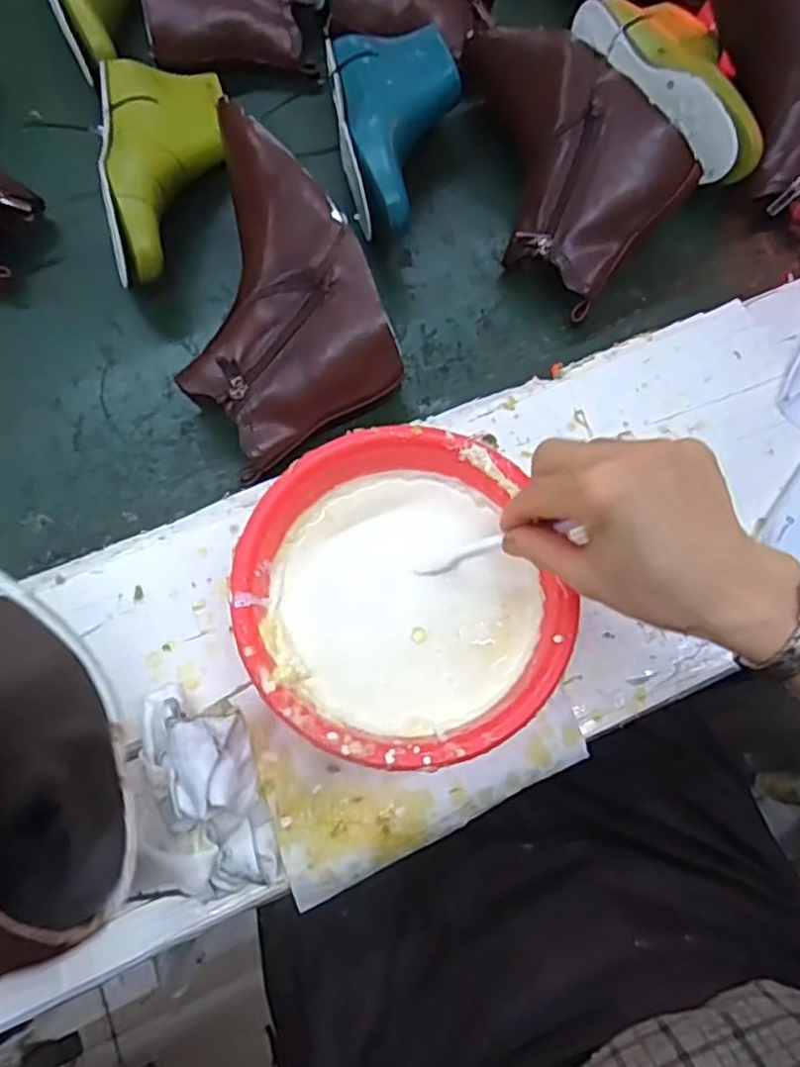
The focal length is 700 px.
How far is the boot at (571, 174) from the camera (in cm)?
56.3
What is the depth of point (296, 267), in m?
0.449
